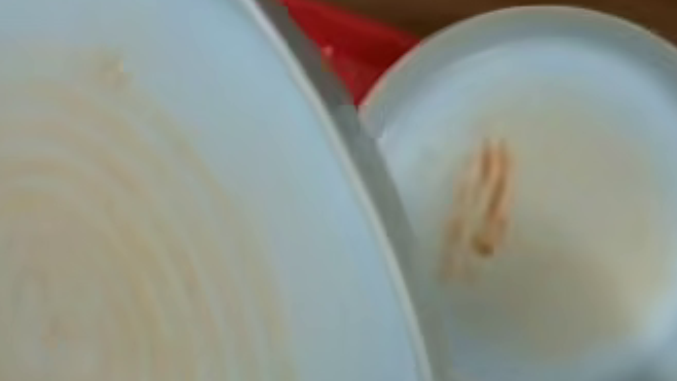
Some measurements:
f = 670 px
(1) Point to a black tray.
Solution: not found
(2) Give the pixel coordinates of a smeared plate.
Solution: (64, 262)
